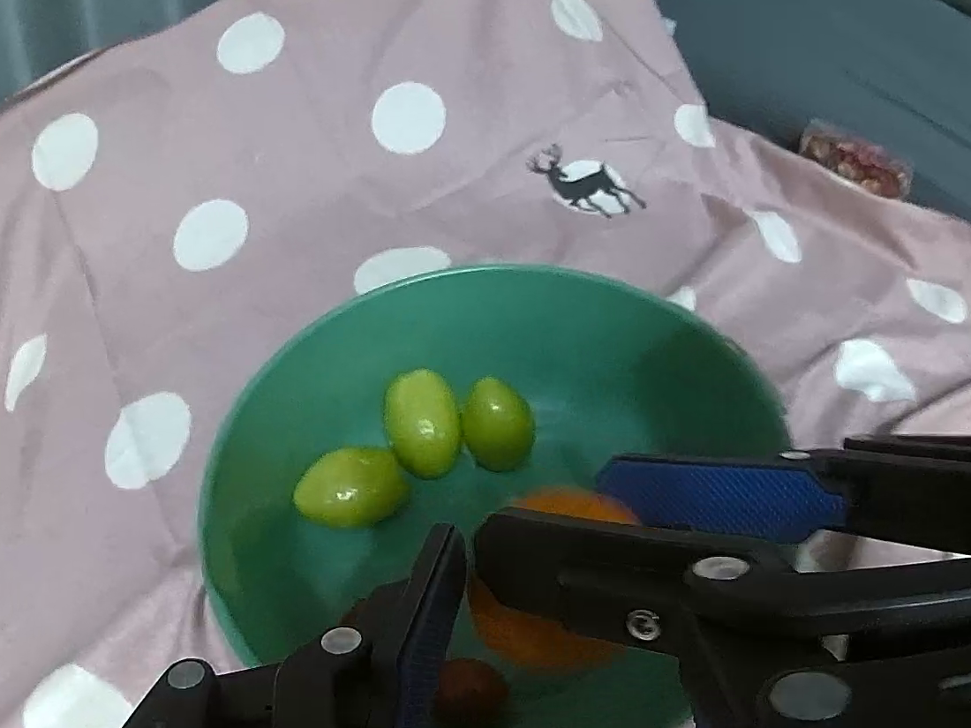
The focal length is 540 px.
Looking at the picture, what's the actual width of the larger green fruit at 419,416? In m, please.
Edge to edge, the larger green fruit at 419,416 spans 0.034 m.
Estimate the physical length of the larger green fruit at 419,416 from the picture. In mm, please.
The estimate for the length of the larger green fruit at 419,416 is 50 mm.
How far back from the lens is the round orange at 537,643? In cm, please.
The z-distance from the camera to the round orange at 537,643 is 10.1 cm.
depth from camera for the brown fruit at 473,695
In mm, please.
Seen from the camera, the brown fruit at 473,695 lies at a depth of 140 mm.
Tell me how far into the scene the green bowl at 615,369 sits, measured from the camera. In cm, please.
The green bowl at 615,369 sits 25.4 cm from the camera.
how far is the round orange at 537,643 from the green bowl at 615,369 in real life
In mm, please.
The real-world distance between the green bowl at 615,369 and the round orange at 537,643 is approximately 168 mm.
